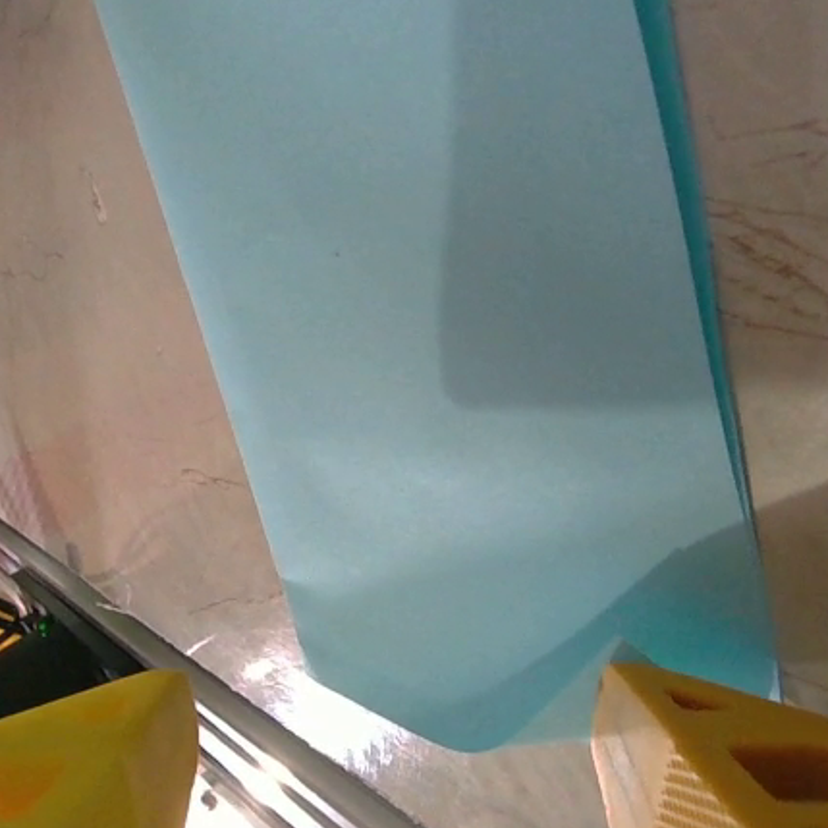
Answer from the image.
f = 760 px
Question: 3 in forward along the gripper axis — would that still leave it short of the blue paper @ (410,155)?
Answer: no

